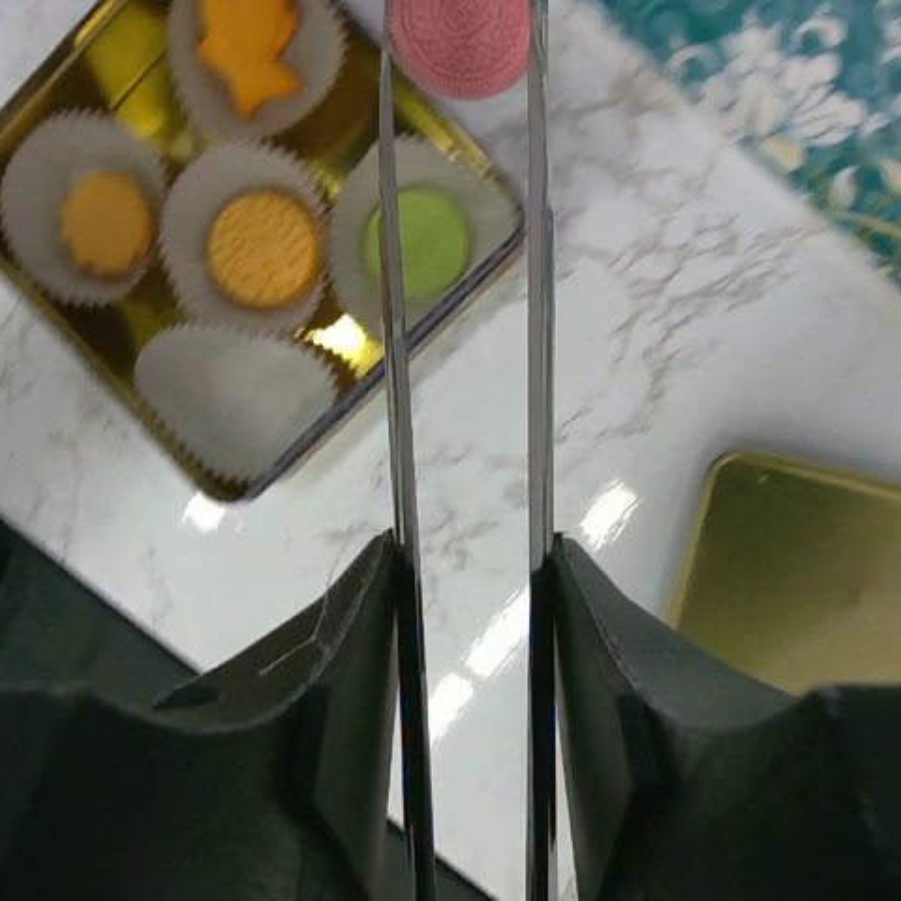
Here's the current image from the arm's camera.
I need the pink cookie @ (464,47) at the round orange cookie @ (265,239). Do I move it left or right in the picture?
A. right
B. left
B
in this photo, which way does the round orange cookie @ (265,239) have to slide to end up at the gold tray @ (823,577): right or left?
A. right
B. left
A
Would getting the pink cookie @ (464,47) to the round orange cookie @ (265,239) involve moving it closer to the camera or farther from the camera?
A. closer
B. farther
B
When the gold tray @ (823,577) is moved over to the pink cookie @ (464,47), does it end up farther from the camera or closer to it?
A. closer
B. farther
A
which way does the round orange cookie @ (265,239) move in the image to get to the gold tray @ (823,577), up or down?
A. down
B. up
A
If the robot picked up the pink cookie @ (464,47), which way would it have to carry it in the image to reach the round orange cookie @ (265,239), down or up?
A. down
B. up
A
